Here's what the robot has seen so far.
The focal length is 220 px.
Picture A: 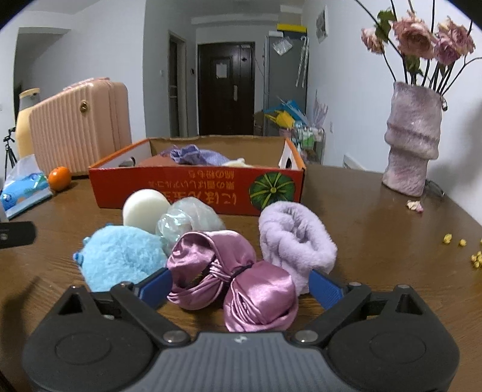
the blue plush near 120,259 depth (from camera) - 170 mm
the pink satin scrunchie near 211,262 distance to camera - 139 mm
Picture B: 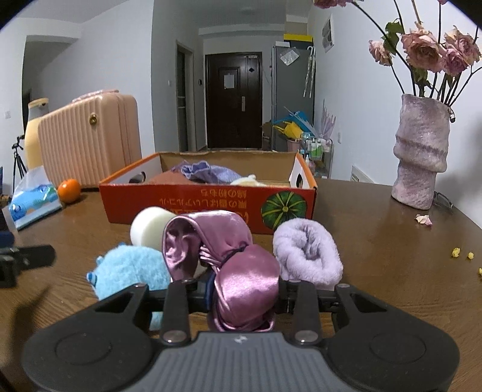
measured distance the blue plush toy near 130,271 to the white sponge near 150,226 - 67 mm
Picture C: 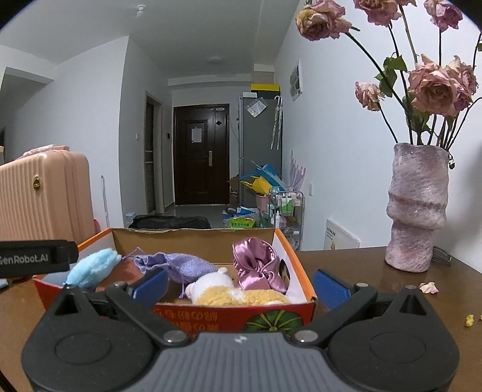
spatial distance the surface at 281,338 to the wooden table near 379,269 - 418 mm
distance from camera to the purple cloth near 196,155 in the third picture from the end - 372 mm
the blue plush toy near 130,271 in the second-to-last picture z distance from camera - 175 mm
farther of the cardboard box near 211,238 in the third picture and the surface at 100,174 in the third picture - the surface at 100,174 in the third picture
